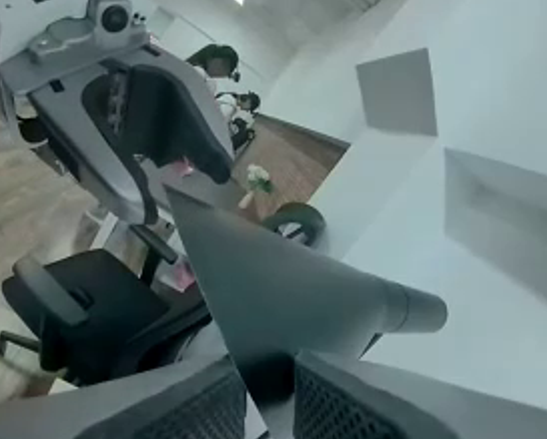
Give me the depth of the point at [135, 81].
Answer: 0.18 m
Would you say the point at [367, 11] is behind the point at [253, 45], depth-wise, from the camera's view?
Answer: No
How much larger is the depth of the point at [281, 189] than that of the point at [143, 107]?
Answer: 1.84 m
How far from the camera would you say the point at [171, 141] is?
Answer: 0.20 m
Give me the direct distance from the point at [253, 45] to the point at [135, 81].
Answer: 6.40 m
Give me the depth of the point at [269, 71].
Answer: 5.81 m
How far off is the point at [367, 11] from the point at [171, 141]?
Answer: 3.08 m
